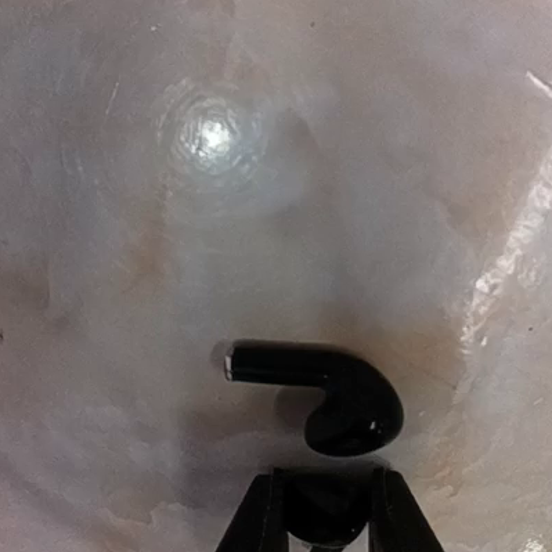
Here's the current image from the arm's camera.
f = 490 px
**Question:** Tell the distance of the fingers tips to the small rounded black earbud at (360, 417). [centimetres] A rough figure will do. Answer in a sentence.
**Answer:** The small rounded black earbud at (360, 417) sits 3 cm from the gripper's fingertips.

